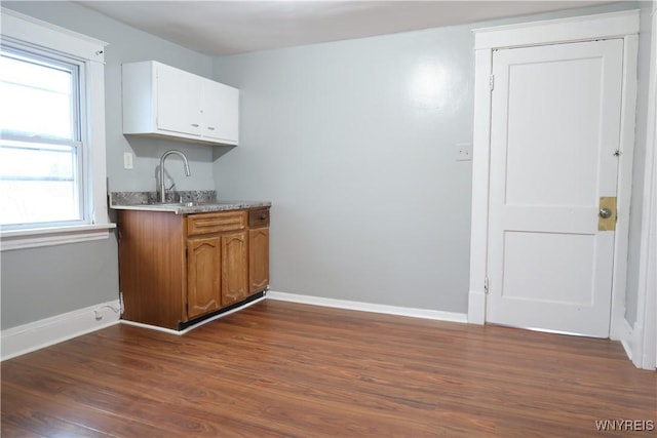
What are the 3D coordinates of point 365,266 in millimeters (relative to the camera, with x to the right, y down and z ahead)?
(312, 394, 3574)

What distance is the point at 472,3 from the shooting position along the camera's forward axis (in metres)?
2.82

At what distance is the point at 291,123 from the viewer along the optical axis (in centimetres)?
379

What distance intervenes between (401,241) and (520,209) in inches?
35.7

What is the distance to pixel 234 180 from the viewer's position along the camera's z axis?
406 cm

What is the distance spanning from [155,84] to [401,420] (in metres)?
2.72

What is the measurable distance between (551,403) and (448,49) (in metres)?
2.45

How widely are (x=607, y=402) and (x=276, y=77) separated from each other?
3.31m

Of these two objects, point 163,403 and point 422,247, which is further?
point 422,247

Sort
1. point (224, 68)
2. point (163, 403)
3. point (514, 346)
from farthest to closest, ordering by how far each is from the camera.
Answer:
1. point (224, 68)
2. point (514, 346)
3. point (163, 403)

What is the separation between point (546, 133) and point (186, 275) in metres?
2.69

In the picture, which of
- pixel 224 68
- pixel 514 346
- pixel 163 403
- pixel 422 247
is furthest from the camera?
pixel 224 68

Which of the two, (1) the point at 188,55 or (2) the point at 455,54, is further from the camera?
(1) the point at 188,55

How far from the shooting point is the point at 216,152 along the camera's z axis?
13.6ft

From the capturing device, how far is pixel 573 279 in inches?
117

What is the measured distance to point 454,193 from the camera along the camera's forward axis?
3242 millimetres

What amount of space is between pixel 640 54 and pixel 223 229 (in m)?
3.04

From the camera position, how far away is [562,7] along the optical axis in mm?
2869

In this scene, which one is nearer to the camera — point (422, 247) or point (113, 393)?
point (113, 393)

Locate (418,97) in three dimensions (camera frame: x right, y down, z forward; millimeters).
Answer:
(694, -936, 3311)

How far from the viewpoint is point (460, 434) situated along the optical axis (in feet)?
5.82

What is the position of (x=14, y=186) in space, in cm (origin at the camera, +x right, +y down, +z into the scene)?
(-189, -20, 258)

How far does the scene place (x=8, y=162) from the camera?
2.55 meters
